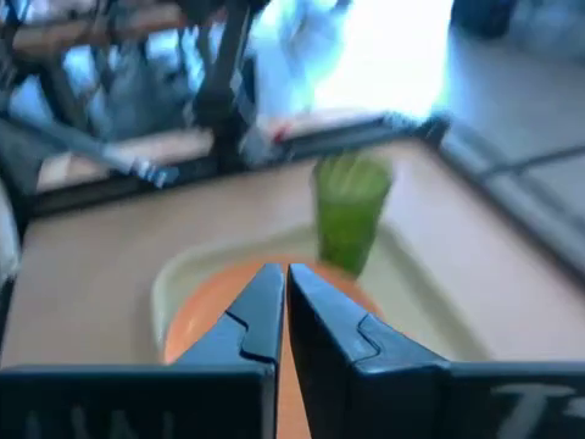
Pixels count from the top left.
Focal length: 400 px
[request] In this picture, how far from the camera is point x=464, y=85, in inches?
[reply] I'd say 116.7 in.
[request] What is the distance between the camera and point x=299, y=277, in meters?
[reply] About 0.096 m from the camera.
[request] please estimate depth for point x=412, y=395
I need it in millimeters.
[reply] Roughly 46 mm from the viewpoint.
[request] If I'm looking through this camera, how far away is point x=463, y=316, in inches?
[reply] Around 18.9 in.
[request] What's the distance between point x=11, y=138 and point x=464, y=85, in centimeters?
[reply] About 302.0 cm apart.
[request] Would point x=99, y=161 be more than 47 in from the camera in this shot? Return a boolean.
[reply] False
